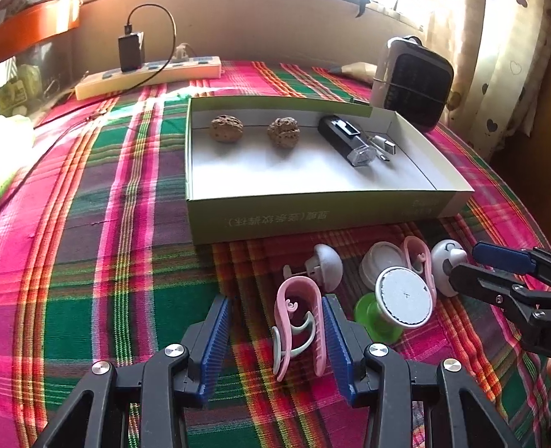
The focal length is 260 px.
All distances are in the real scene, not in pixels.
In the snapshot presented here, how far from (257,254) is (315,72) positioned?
1.590ft

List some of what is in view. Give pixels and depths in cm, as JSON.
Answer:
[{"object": "pink clip", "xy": [299, 323], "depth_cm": 12.0}]

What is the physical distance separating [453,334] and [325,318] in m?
0.104

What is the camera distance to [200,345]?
7.7 cm

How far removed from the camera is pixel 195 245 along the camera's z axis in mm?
146

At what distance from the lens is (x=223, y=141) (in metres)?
0.211

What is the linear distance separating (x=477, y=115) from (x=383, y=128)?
2.439ft

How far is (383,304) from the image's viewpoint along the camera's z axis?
4.08 inches

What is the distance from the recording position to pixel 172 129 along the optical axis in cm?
23.2

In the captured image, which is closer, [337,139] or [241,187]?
[241,187]

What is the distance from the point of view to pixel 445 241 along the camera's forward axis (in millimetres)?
153

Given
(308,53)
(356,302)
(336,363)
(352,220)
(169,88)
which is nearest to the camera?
(336,363)

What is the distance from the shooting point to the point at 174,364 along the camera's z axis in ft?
0.217

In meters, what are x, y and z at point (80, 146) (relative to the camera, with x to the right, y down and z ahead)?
(-0.204, -0.085, 0.202)

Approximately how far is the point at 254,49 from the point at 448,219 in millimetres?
545

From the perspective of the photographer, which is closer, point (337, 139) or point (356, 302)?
point (356, 302)

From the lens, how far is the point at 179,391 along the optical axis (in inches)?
2.33

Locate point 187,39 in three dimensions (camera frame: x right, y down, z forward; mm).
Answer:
(-197, -417, 440)
